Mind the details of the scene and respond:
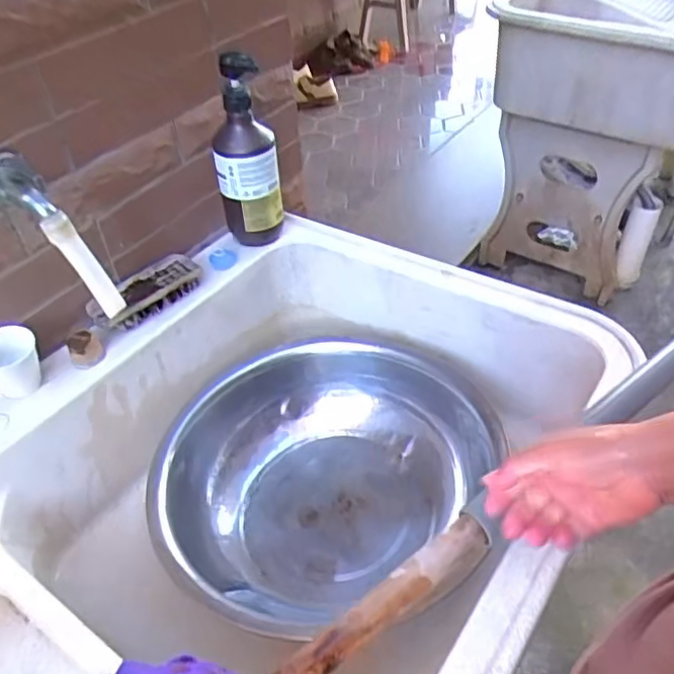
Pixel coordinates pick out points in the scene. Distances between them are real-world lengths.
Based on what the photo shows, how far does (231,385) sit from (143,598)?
0.938ft

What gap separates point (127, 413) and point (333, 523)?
0.296 meters

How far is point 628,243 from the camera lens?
1.665 metres

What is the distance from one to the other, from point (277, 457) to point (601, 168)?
1154 mm

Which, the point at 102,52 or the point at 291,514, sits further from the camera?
the point at 291,514

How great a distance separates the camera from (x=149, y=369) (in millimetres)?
755

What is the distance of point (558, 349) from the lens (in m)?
0.722

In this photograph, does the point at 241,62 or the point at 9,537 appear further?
the point at 241,62

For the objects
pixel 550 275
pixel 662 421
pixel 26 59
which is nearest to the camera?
pixel 662 421

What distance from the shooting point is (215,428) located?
2.699ft

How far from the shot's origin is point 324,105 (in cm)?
253.0

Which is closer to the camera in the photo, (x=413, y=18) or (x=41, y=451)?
(x=41, y=451)

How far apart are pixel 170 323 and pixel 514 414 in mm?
464

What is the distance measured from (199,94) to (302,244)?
0.773ft

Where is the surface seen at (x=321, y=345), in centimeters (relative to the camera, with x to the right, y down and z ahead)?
(-2.2, 1.2, 86.4)

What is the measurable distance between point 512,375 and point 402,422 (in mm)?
160

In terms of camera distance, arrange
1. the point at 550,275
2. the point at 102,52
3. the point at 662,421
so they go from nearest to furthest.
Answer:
the point at 662,421, the point at 102,52, the point at 550,275

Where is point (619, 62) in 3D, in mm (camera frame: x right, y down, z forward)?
(515, -500, 1115)

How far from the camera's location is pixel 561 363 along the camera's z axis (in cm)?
72.3

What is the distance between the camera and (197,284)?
81.2cm

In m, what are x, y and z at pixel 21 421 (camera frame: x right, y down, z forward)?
(-0.341, 0.091, 0.662)

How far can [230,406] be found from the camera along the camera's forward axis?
0.835m

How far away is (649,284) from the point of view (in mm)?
1806
